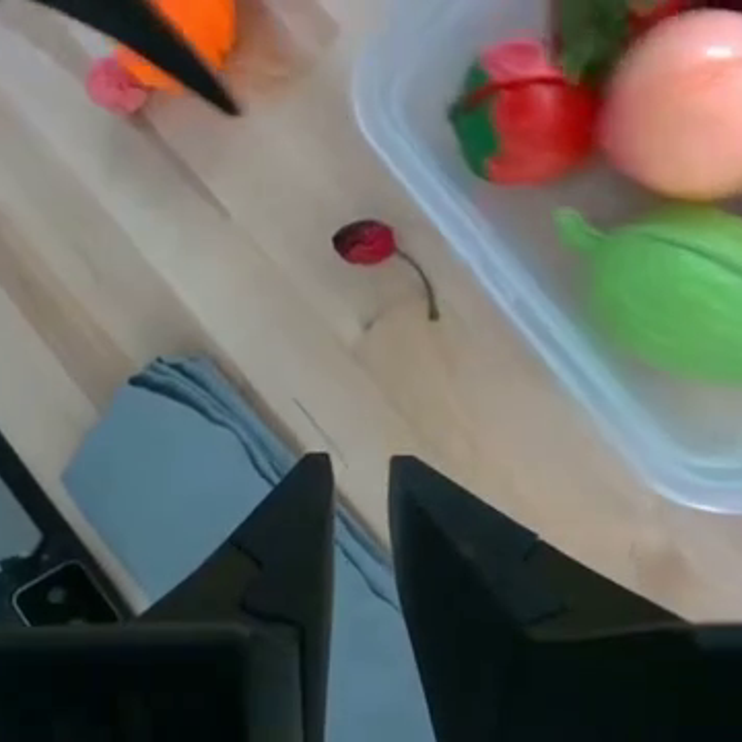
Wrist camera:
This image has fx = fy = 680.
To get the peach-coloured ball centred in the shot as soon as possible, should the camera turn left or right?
right
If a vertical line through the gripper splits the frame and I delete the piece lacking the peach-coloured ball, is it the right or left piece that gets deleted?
left
